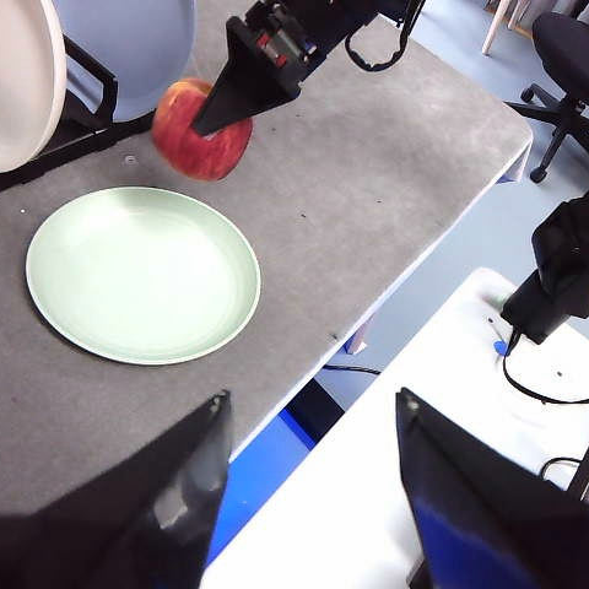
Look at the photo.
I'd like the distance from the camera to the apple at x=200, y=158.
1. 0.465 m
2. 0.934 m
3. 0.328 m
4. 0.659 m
1
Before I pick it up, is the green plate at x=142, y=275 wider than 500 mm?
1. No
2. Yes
1
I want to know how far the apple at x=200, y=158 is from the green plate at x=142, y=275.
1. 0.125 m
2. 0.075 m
1
